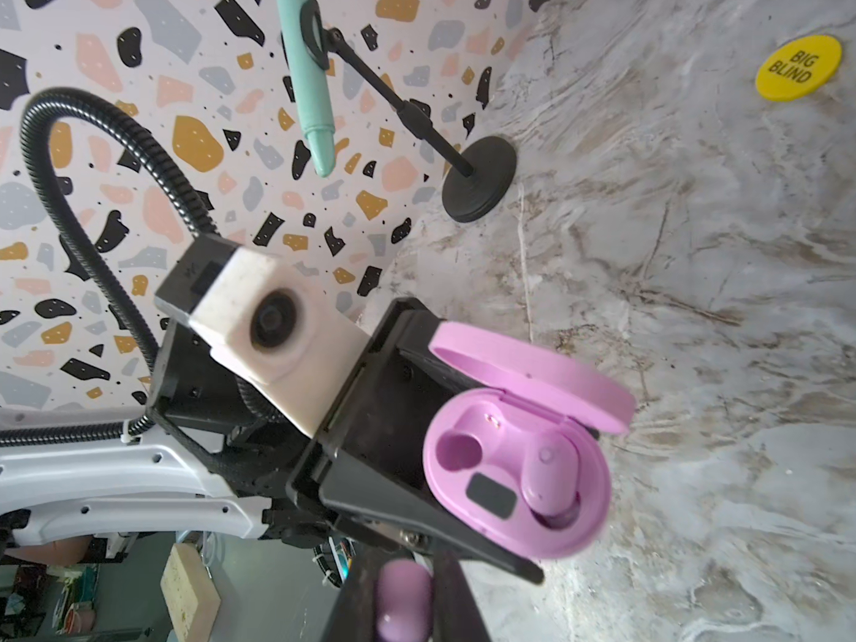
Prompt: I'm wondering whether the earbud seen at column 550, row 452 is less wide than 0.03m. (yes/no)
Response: yes

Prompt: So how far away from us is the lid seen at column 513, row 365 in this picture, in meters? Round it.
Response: roughly 0.10m

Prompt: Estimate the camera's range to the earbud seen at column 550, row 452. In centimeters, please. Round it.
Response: roughly 12cm

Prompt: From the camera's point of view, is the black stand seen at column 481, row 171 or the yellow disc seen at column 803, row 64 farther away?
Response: the black stand

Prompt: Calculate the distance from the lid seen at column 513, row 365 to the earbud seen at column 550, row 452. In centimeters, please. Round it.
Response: roughly 3cm

